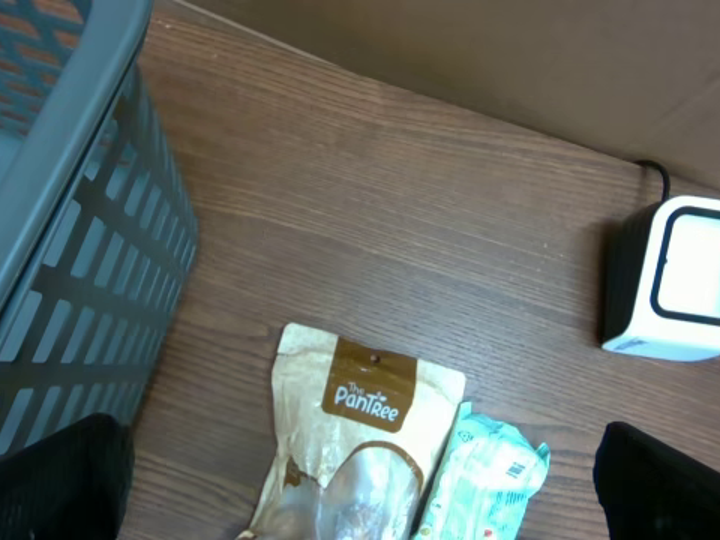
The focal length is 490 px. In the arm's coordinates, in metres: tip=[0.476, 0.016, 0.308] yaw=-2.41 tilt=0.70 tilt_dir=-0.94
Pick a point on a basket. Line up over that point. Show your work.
Basket: at (39, 227)
Spot straight below the gripper: (325, 405)
Error right in the image ≈ -0.086 m
Error up in the image ≈ 0.054 m
Image right, in the arm's axes = (cos(yaw), sin(yaw)) = (cos(-2.41), sin(-2.41)) = (-0.744, -0.668)
Image up, in the arm's axes = (-sin(yaw), cos(yaw)) = (0.668, -0.744)
Move = error right · image right + error up · image up = -0.086 · (-0.744, -0.668) + 0.054 · (0.668, -0.744) = (0.100, 0.017) m
New position = tip + move = (0.476, 0.016) + (0.100, 0.017) = (0.576, 0.033) m
Length of the move = √(0.100² + 0.017²) = 0.101 m
Lined up to begin with (within 0.02 m)? 0.101 ≥ 0.02, so no
